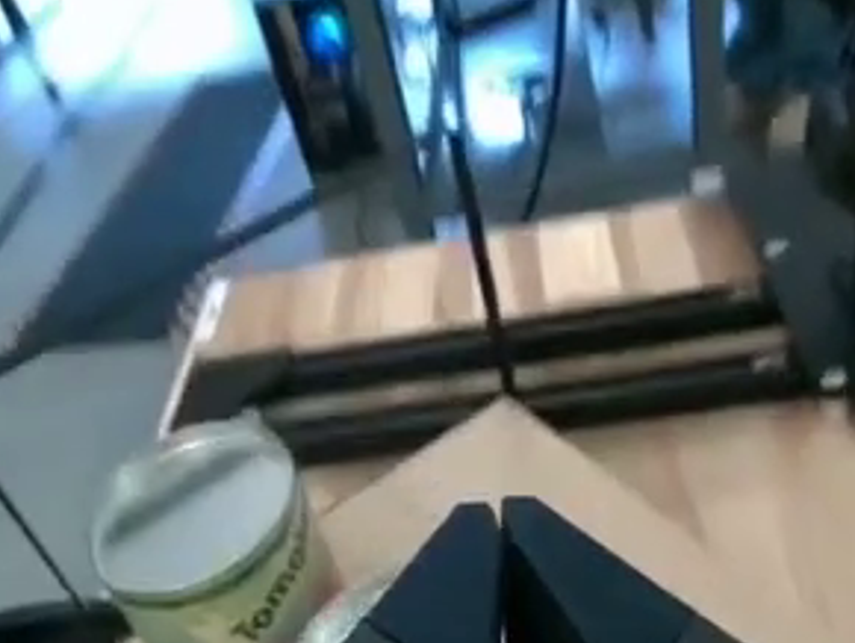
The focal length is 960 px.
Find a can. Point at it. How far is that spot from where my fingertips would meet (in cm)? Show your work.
Where the fingertips would meet: at (493, 543), depth ≈ 11.0 cm
Can: at (213, 567), depth ≈ 26.2 cm
Ahead = object depth - fingertip depth = 26.2 - 11.0 = 15.2 cm
Right of the fingertips ≈ -6.2 cm
Down from the fingertips ≈ 3.4 cm
Straight-line distance = √(ahead² + right² + down²) = √(15.2² + (-6.2)² + 3.4²) = 16.8 cm
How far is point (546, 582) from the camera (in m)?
0.08
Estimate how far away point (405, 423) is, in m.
0.47
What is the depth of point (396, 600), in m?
0.08
